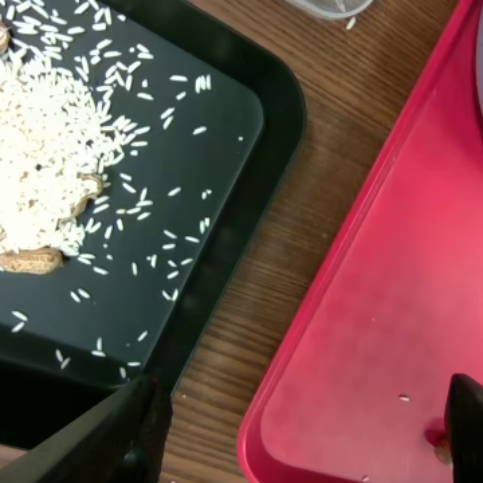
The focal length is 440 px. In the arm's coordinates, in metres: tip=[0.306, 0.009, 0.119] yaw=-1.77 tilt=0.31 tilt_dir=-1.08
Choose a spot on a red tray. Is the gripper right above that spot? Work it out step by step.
Red tray: pixel (472, 283)
Spot straight below the gripper: (249, 261)
Error right in the image ≈ 0.136 m
Error up in the image ≈ -0.033 m
Image right, in the arm's axes = (cos(yaw), sin(yaw)) = (cos(-1.77), sin(-1.77)) = (-0.198, -0.980)
Image up, in the arm's axes = (-sin(yaw), cos(yaw)) = (0.980, -0.198)
Move = error right · image right + error up · image up = 0.136 · (-0.198, -0.980) + (-0.033) · (0.980, -0.198) = (-0.059, -0.127) m
Target = tip + move = (0.306, 0.009) + (-0.059, -0.127) = (0.247, -0.118) m
Distance to move = √((-0.059)² + (-0.127)²) = 0.140 m
Lined up (within 0.02 m)? 0.140 ≥ 0.02, so no
